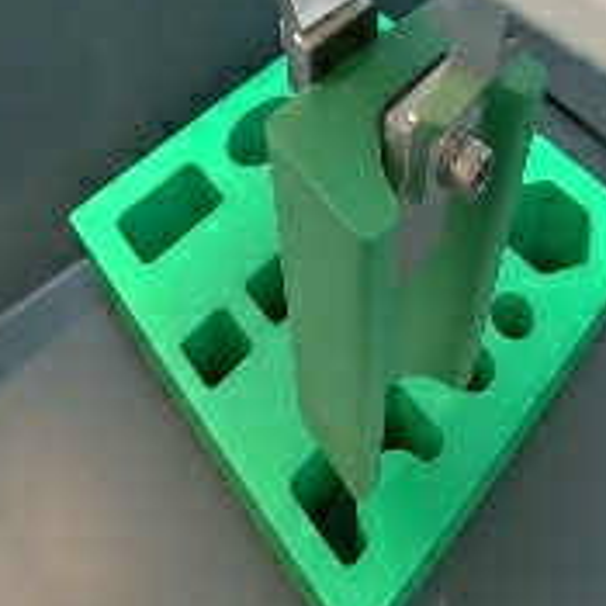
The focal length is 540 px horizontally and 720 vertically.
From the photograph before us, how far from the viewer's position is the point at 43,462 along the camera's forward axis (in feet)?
0.98

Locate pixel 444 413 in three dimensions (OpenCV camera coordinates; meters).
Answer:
(0.064, 0.038, 0.239)

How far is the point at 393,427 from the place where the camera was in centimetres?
27.0

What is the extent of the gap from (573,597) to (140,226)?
272 millimetres

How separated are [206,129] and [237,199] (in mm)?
49

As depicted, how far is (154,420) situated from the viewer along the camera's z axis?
12.00 inches

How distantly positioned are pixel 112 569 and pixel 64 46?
214 millimetres

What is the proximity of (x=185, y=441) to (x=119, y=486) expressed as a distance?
37 millimetres

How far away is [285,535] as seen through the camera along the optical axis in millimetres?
221

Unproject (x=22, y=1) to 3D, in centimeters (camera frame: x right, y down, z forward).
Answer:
(-14.6, -11.9, 29.6)

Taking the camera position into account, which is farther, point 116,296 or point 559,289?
point 116,296

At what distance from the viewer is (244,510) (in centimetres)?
27.8

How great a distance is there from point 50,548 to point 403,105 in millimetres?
251

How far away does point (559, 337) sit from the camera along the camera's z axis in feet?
0.83

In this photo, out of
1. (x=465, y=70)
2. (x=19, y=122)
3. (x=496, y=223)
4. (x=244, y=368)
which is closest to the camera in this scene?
(x=465, y=70)

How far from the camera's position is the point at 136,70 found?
0.34 m

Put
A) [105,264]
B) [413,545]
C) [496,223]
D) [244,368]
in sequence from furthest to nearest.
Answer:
[105,264] → [244,368] → [413,545] → [496,223]

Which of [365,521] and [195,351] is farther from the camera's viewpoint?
[195,351]

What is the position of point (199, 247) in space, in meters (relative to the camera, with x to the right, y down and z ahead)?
(-0.054, -0.022, 0.292)

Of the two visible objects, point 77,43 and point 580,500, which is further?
point 77,43

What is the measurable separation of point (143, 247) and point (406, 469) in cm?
18.6

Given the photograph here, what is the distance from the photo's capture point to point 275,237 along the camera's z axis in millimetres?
292

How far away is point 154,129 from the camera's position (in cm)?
36.0
